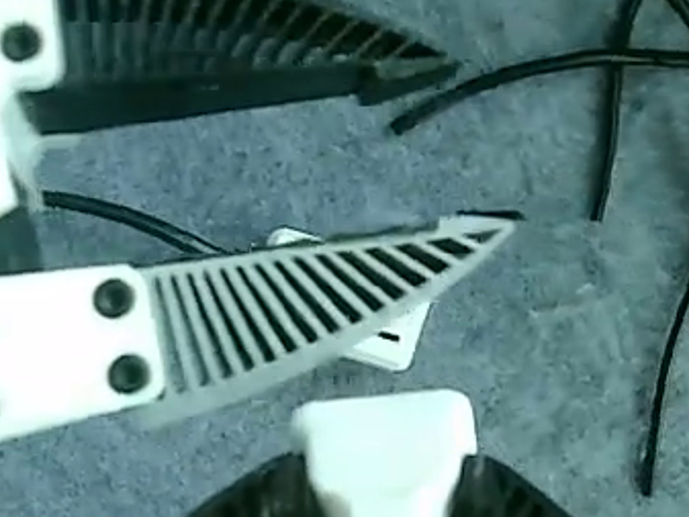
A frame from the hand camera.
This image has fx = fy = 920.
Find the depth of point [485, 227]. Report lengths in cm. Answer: Approx. 13.3 centimetres.
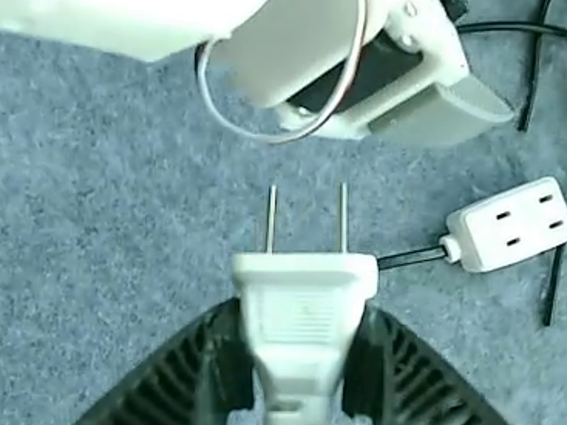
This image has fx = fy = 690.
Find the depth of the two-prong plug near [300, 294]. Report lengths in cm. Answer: Approx. 12.2 centimetres.
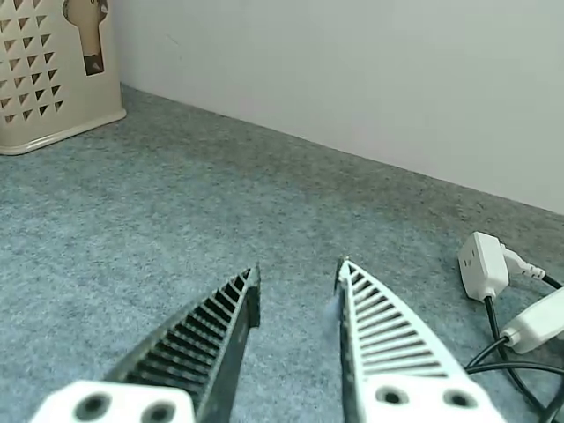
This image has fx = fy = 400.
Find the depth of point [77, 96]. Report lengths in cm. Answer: Approx. 41.9 centimetres.
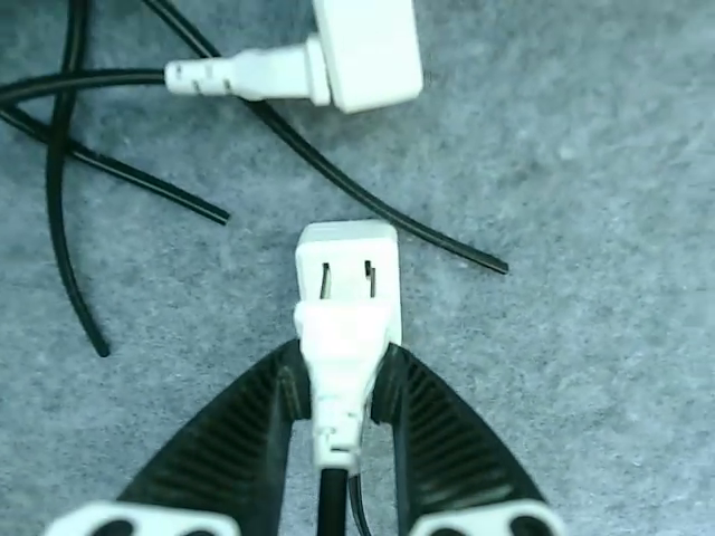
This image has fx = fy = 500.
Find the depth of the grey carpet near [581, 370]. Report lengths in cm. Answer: Approx. 18.0 centimetres.
